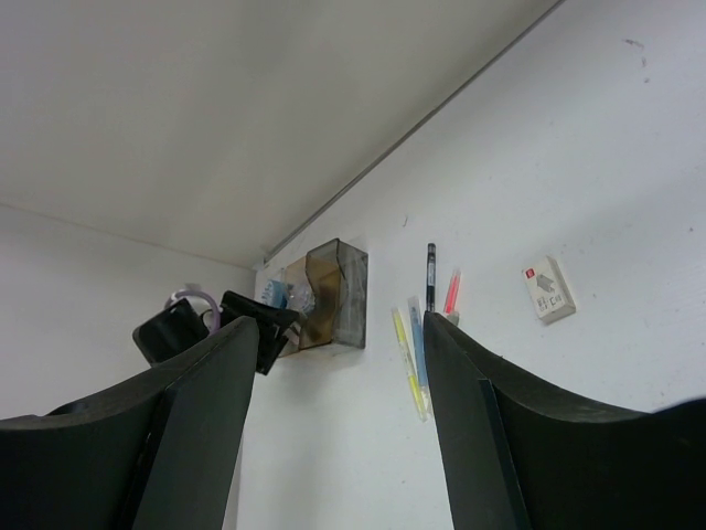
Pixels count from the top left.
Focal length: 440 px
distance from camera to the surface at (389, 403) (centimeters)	55.6
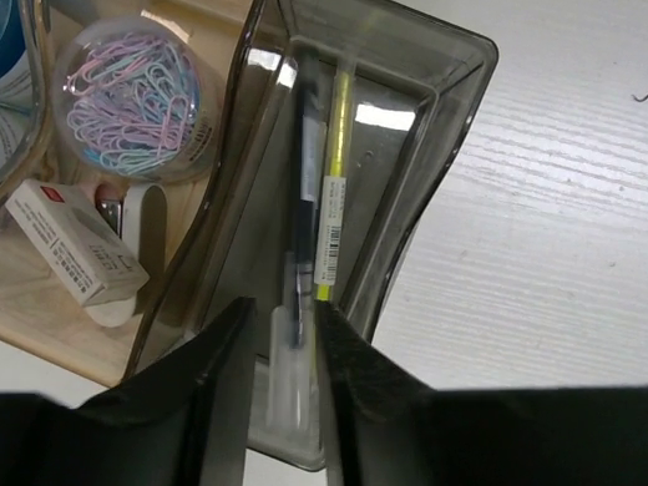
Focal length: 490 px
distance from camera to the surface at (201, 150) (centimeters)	19.3
